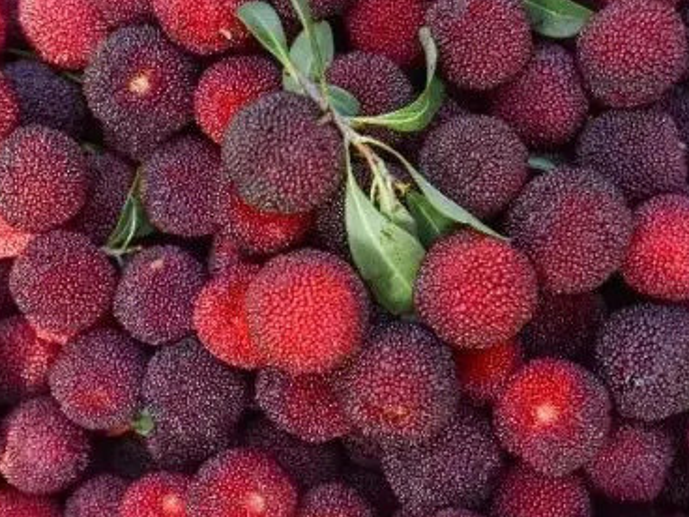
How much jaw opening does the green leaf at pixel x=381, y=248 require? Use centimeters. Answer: around 1.5cm
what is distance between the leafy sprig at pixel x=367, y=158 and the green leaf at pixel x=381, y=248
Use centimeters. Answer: around 2.1cm
